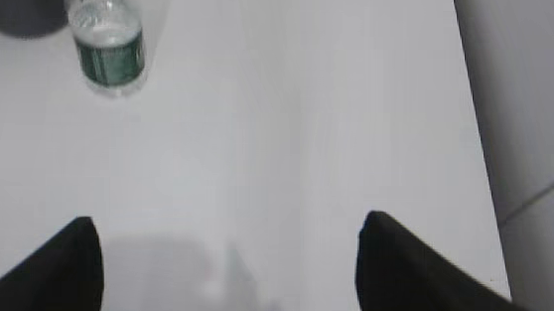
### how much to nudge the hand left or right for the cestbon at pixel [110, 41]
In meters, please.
left 0.099 meters

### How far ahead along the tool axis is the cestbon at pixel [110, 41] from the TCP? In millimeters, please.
about 320 millimeters

